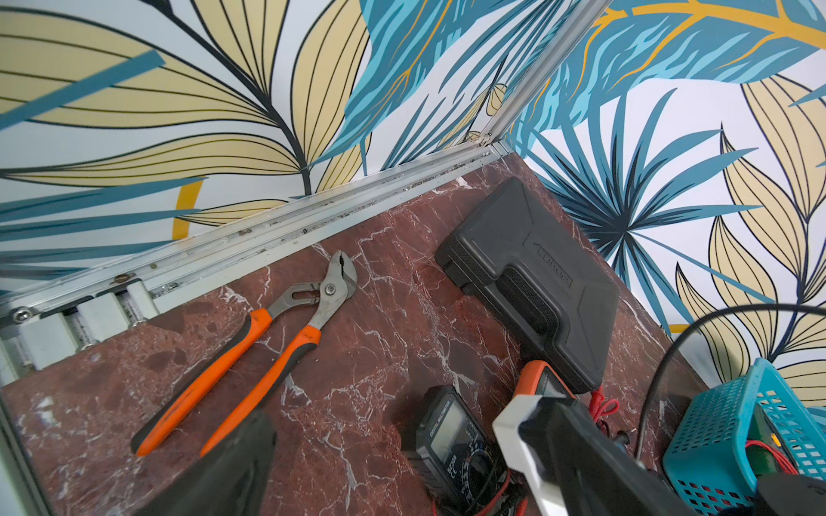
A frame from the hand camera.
Say how far the tool tip is from the orange multimeter. I need it in centimeters.
26.4 centimetres.
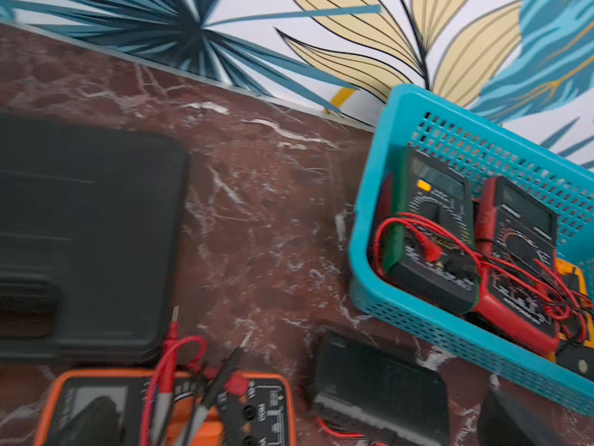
Say how far the tool tip is from the green multimeter @ (430, 189). I need it in centimeters.
31.1 centimetres.
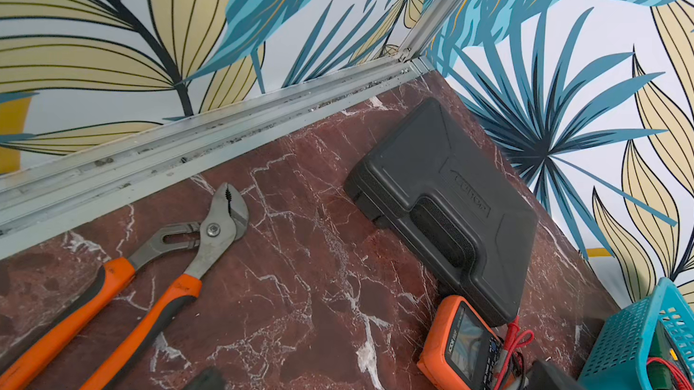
Say how far the tool tip is from the orange multimeter. I need it in centimeters.
24.0 centimetres.
